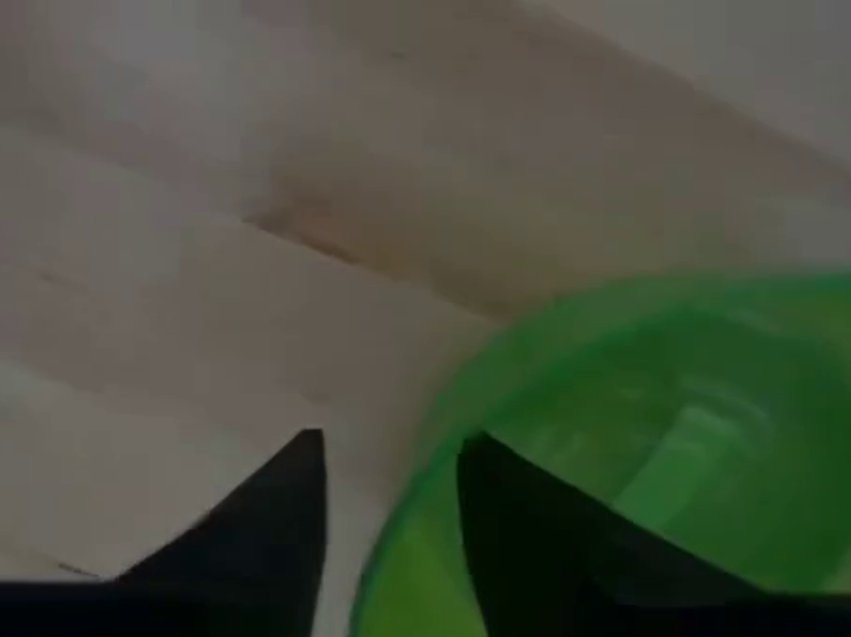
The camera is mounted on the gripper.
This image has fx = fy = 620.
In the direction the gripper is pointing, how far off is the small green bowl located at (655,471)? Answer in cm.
0.9 centimeters.
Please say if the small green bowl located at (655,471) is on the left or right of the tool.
Right.
